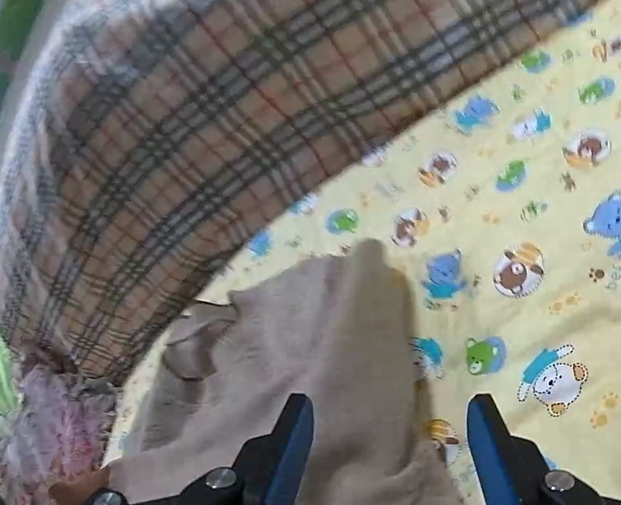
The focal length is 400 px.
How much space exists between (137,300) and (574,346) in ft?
1.701

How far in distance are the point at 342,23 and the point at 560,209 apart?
222mm

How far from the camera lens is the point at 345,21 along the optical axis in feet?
0.933

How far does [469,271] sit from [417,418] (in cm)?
9.6

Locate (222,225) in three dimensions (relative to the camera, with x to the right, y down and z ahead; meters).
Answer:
(-0.097, -0.031, 0.429)

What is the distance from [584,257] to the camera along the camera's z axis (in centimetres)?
16.2

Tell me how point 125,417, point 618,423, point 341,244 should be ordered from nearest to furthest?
point 618,423 → point 341,244 → point 125,417

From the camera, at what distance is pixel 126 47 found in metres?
0.310

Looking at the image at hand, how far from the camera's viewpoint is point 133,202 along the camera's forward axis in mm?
418

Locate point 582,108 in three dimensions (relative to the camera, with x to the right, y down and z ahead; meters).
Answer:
(0.172, -0.103, 0.205)

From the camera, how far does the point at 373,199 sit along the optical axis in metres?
0.326

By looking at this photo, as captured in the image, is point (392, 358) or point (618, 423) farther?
point (392, 358)

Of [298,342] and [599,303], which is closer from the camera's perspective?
[599,303]

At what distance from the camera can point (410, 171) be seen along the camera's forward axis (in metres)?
0.311

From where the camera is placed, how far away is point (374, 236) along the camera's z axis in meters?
0.310

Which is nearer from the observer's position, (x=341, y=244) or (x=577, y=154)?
(x=577, y=154)

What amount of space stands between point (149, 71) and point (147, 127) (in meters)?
0.058

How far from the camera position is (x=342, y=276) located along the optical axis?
0.275 metres

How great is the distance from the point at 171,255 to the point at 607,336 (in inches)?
17.45

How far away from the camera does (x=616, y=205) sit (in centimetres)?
15.7

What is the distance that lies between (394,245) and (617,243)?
0.167 meters

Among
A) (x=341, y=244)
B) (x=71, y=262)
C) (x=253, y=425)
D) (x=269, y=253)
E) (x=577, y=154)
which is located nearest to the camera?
(x=577, y=154)

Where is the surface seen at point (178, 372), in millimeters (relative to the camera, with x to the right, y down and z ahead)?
(-139, 117, 377)
